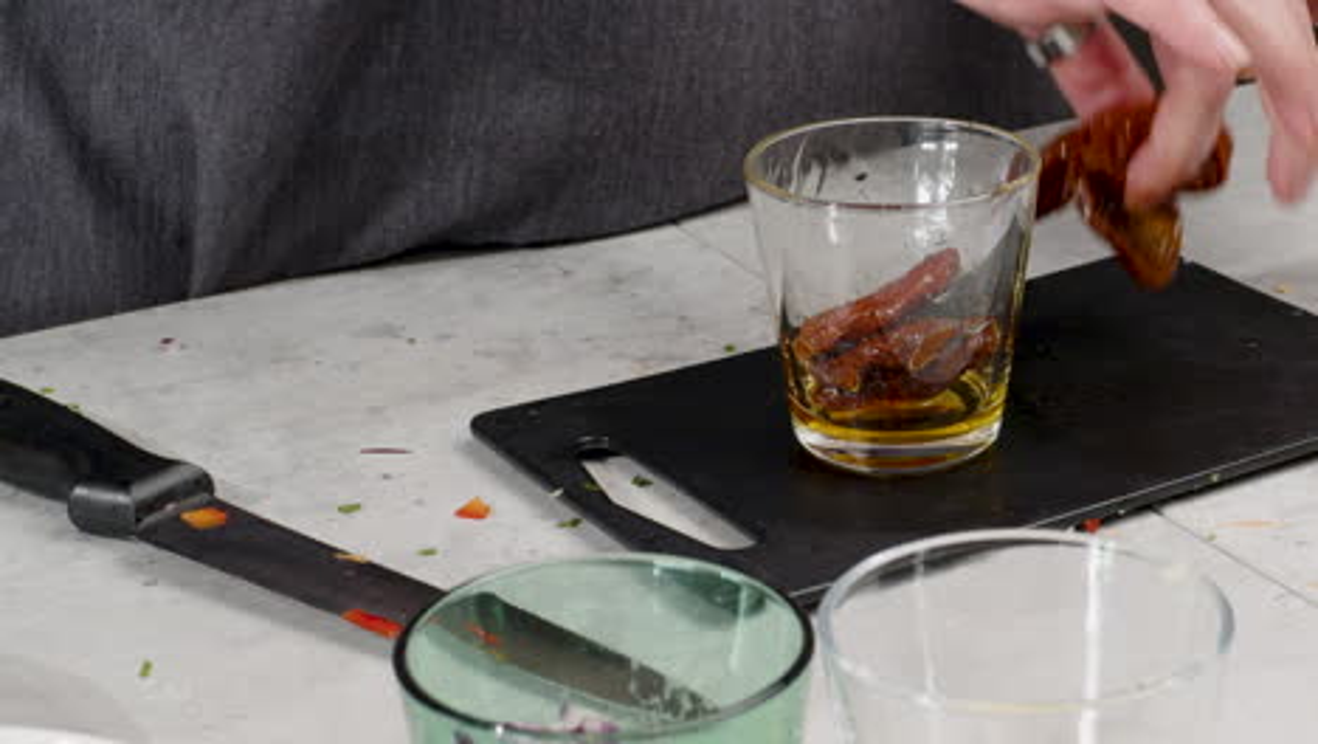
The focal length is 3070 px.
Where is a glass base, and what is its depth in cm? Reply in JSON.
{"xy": [896, 452], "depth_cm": 83.4}
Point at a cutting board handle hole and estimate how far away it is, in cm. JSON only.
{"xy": [657, 497], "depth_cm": 84.8}
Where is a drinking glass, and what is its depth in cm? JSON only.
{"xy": [894, 283], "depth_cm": 81.8}
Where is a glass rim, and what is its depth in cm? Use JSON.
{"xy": [1023, 542], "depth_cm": 65.8}
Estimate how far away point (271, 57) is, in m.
1.024
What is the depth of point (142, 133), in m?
1.044
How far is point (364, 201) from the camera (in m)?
1.071
